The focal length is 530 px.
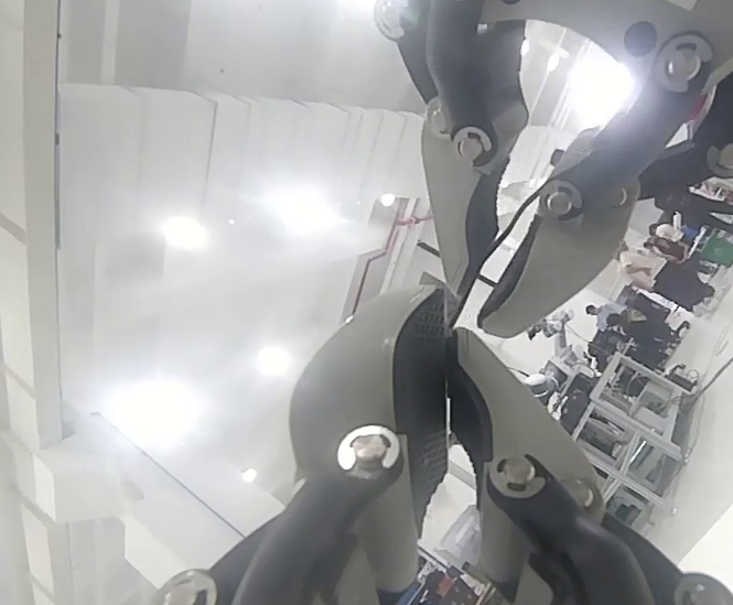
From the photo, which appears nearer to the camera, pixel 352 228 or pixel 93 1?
pixel 93 1

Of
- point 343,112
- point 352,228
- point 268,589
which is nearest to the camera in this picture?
point 268,589

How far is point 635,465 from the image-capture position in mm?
3687

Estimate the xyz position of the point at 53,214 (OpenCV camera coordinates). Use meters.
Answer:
(-1.735, -0.486, 3.205)

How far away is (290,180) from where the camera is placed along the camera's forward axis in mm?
4631

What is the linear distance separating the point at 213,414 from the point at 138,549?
1333mm

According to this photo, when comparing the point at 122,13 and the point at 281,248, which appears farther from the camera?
the point at 281,248

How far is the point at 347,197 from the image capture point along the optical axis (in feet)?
17.263

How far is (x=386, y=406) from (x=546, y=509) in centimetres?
3.5

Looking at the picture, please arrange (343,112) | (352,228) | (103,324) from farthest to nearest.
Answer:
(352,228)
(343,112)
(103,324)

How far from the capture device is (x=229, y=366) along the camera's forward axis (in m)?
5.260

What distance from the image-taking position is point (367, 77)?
4.935 meters

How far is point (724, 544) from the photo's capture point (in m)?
0.495

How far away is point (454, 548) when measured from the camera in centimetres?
437.0

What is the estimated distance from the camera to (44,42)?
9.193 feet

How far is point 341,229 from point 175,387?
2123 millimetres

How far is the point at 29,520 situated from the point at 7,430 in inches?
38.06

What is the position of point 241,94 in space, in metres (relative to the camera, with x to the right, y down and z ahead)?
(-0.899, -1.518, 4.108)

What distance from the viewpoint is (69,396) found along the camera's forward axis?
4.102 m

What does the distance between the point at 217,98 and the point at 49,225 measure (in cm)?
135.4

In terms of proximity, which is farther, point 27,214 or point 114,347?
point 114,347

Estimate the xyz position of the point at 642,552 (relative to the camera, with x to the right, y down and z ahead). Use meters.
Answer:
(0.042, 0.038, 0.072)

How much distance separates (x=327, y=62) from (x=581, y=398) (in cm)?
337.6
